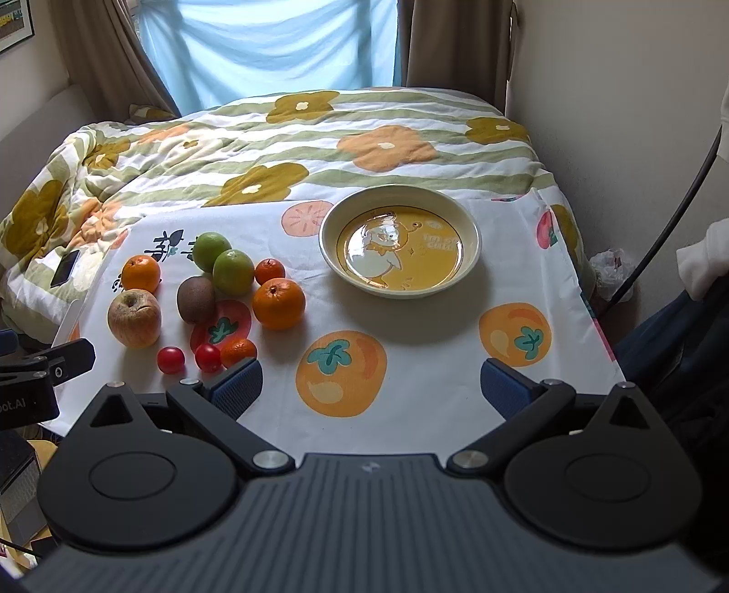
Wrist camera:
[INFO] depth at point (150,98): 1338 mm
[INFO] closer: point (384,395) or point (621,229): point (384,395)
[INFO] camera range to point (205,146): 1036 mm
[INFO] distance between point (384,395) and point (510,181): 721 mm
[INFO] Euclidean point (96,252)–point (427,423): 983 mm
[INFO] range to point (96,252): 752 mm
